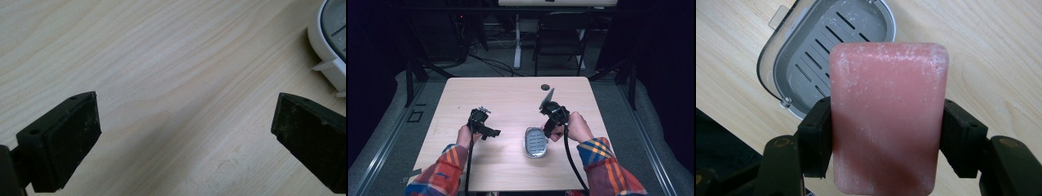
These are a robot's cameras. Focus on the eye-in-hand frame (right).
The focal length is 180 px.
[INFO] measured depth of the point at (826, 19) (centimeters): 16.9
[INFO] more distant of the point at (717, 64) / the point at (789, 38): point at (717, 64)
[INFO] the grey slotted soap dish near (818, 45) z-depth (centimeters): 17.3
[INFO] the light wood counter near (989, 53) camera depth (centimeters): 19.3
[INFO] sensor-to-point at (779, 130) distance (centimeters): 22.7
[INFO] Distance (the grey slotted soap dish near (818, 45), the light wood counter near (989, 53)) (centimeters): 18.3
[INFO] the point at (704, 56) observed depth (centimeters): 21.0
